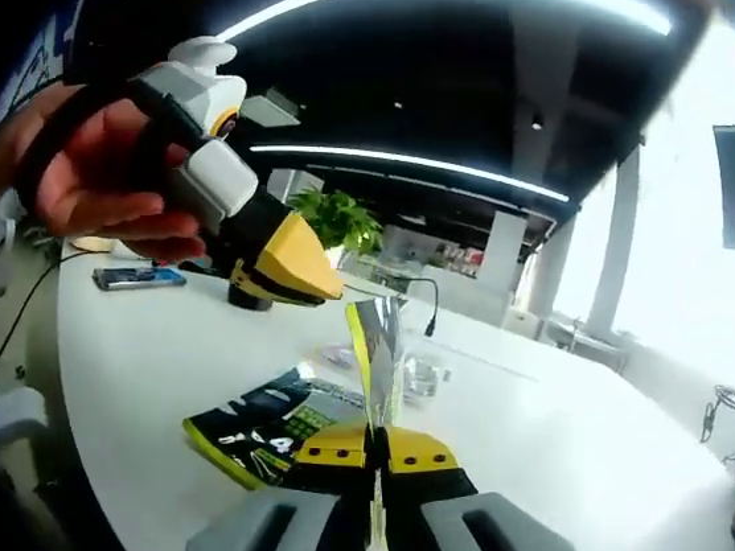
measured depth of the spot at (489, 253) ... 5.066 meters.
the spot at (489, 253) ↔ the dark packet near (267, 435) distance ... 5.503 meters.
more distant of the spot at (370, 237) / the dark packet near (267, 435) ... The spot at (370, 237).
